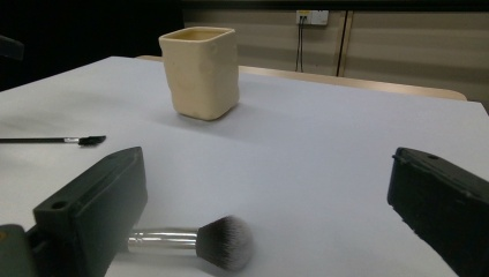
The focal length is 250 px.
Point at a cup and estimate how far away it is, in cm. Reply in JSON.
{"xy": [200, 72], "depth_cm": 30.5}
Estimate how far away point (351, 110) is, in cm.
35.7
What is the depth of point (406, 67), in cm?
131.0
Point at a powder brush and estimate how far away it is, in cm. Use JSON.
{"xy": [223, 242], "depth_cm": 16.5}
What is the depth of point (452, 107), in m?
0.349
